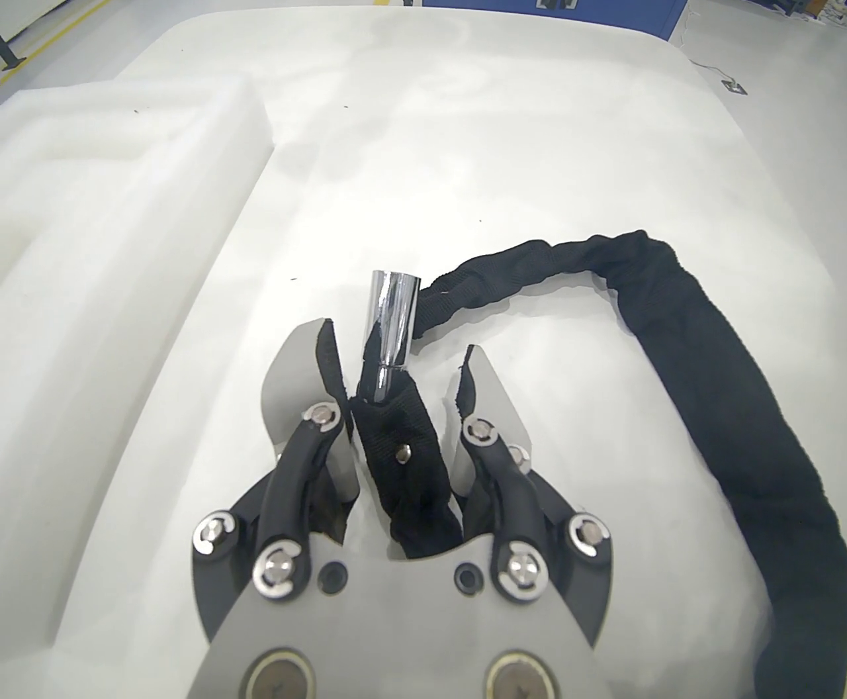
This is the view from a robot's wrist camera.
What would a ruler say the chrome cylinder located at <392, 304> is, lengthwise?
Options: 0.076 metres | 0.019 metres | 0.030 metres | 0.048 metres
0.048 metres
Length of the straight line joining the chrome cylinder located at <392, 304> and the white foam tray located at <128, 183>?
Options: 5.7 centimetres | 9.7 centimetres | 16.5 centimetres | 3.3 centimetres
16.5 centimetres
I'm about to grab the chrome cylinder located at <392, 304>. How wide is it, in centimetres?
1.8 centimetres
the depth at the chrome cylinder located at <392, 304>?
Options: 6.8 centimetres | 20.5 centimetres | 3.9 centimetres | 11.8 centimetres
11.8 centimetres
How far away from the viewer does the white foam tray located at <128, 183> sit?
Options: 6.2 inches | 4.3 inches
6.2 inches
